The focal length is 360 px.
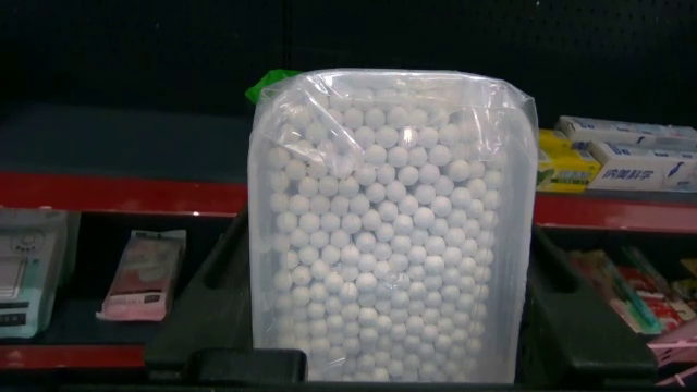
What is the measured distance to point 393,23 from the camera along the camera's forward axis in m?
0.60

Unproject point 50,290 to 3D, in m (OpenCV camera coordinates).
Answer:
(-0.557, 0.180, 0.668)

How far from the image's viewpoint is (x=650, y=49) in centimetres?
65.0

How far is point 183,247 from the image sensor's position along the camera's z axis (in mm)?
792

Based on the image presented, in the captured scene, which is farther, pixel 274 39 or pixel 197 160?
pixel 274 39

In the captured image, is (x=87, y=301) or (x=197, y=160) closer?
(x=197, y=160)

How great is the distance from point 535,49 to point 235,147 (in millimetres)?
556

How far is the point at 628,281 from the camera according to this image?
0.87 metres

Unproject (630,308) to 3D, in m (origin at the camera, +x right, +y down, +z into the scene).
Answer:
(0.654, 0.261, 0.805)

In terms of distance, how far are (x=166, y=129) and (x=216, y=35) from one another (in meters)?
0.22

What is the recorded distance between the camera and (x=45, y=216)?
67.3cm

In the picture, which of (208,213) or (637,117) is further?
(637,117)

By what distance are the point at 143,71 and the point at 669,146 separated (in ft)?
2.67

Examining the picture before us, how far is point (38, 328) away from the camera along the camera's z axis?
0.65 metres

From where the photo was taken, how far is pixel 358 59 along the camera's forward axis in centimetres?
62.7

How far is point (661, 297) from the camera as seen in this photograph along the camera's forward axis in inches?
33.16

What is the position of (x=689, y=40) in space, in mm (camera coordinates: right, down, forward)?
(633, -284, 646)

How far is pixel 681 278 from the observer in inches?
35.85

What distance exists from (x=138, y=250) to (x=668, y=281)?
1293 millimetres

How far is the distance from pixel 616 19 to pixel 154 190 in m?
0.78

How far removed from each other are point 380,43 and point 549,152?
33.6 cm
